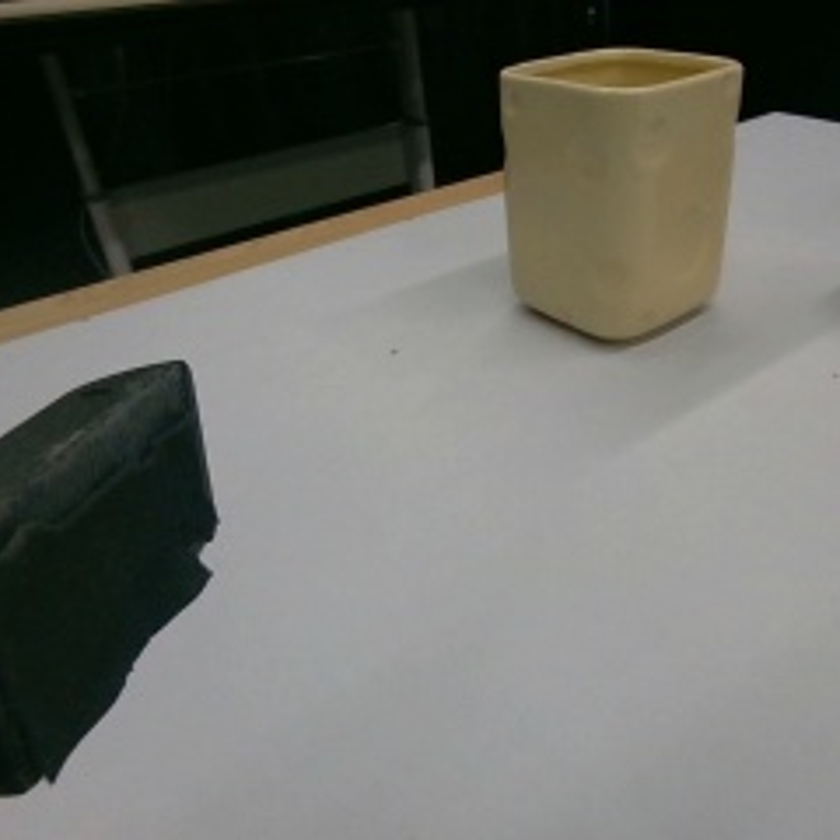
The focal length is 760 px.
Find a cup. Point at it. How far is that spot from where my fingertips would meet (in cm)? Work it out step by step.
Where the fingertips would meet: pixel (562, 387), depth: about 10.8 cm
Cup: pixel (617, 113), depth: about 28.3 cm
Forward = object depth - fingertip depth = 28.3 - 10.8 = 17.5 cm
Right of the fingertips: about 2.8 cm
Down from the fingertips: about -11.0 cm
Distance = sqrt(forward^2 + right^2 + down^2) = sqrt(17.5^2 + 2.8^2 + (-11.0)^2) = 20.9 cm
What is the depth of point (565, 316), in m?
0.349
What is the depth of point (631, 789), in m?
0.174
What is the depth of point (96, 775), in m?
0.179
